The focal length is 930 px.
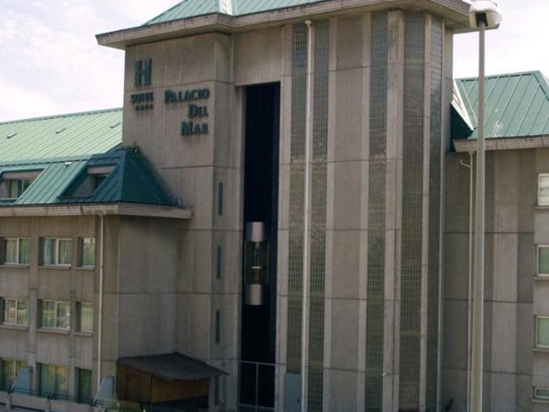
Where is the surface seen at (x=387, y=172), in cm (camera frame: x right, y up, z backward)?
(560, 163, -4580)

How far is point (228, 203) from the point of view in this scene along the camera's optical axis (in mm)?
52937

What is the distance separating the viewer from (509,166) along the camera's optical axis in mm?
47536

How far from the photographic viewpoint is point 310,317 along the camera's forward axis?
48370 mm

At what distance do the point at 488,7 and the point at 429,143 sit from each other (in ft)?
95.2

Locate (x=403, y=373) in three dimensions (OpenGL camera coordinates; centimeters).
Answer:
(638, -822, -4582)

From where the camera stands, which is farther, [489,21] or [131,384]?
[131,384]

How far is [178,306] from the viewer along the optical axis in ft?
175

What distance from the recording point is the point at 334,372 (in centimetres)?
4712

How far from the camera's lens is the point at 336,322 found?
1861 inches

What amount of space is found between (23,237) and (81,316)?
6.85 m

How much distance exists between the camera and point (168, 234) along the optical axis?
53115 mm

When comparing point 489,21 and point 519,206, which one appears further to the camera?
point 519,206

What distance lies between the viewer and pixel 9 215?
5597cm

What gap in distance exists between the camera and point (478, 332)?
19.9 m

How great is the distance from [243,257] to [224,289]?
203 centimetres

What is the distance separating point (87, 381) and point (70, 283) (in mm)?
5474

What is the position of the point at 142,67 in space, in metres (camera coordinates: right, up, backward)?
(-7.85, 8.27, -56.29)

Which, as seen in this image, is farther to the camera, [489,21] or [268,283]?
[268,283]

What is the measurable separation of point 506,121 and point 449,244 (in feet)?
23.5

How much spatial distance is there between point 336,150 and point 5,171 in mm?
23309
